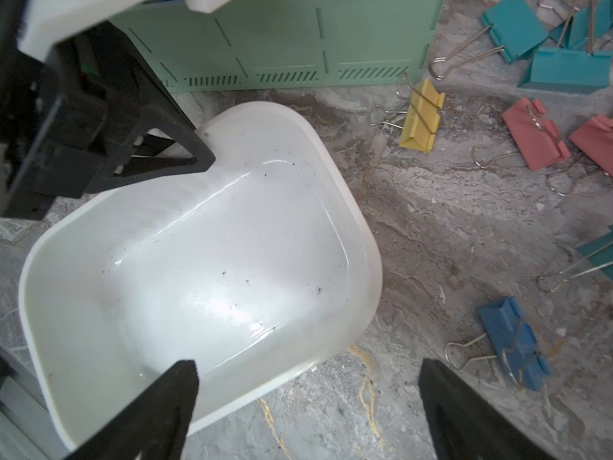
<question>For someone opposite the camera, to bring the pink clip at 535,133 closer to the yellow clip at 428,101, should I say move it to your right or left?</question>
<answer>right</answer>
<question>Which direction would be a mistaken instruction for sliding from the yellow clip at 428,101 over to the pink clip at 535,133 in this image, left or right?</question>
<answer>left</answer>
